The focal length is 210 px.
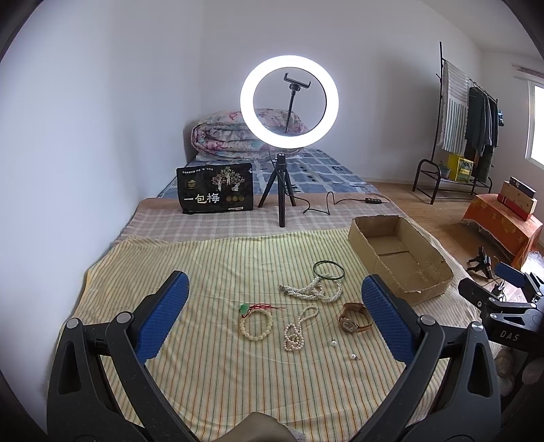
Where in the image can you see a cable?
[327, 209]

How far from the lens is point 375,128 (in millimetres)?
1754

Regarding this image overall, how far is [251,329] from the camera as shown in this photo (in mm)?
302

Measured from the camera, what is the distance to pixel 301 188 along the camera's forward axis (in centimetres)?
88.5

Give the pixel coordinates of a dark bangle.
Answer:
(328, 269)

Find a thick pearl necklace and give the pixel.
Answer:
(315, 291)

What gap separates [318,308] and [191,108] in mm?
1455

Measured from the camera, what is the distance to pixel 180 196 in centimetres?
60.1

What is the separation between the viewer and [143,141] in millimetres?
646

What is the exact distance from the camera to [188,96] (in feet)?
3.738

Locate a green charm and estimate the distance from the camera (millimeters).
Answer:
(244, 309), 333 millimeters

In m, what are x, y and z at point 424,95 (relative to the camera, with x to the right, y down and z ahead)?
(1.643, -1.296, 1.556)

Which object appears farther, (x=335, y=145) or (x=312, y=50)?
(x=335, y=145)

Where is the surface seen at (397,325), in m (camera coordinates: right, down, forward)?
(0.050, 0.045, 0.065)

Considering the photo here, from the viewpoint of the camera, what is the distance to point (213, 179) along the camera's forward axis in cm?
61.0

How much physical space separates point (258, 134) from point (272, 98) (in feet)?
4.227

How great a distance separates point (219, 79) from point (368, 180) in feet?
5.660

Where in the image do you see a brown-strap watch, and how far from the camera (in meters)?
[354, 318], 0.319 meters

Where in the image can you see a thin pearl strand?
(299,328)

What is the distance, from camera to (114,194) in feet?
1.581

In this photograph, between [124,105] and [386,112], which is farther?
[386,112]

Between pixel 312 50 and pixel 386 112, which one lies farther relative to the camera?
pixel 386 112

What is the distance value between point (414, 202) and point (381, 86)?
1154mm
